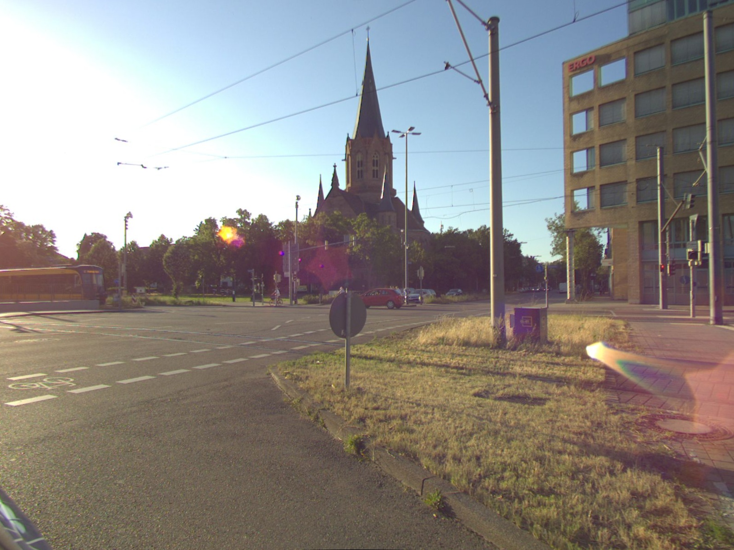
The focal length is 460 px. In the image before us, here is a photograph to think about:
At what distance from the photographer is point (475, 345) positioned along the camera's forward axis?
1012cm

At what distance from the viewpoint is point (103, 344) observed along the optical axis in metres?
11.7

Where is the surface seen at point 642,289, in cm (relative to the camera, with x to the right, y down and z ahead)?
(2315, 122, 3871)

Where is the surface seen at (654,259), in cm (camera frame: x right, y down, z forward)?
(2374, -125, 3817)

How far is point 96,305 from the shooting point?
107 feet

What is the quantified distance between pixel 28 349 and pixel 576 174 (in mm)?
43242

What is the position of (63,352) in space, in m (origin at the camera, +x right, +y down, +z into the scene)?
(-6.66, 1.66, 9.97)

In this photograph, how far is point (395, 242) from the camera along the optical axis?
74.3m

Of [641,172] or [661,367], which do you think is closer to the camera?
[661,367]

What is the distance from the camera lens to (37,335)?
46.8 feet

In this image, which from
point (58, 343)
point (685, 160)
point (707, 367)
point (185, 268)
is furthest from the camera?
point (185, 268)

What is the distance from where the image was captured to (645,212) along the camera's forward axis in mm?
38076

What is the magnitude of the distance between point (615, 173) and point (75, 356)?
1662 inches

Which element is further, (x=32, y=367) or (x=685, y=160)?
(x=685, y=160)

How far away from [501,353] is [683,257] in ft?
117

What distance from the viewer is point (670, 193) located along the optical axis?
3681 centimetres

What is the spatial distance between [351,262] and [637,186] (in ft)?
159

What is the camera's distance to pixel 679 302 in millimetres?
37063

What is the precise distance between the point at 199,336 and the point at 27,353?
445cm

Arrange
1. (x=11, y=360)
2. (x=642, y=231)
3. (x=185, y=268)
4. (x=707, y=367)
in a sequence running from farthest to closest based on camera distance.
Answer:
(x=185, y=268) > (x=642, y=231) > (x=11, y=360) > (x=707, y=367)

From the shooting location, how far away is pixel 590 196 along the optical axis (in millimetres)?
41684

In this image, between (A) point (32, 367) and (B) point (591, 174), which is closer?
(A) point (32, 367)

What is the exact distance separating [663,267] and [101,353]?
1725 inches
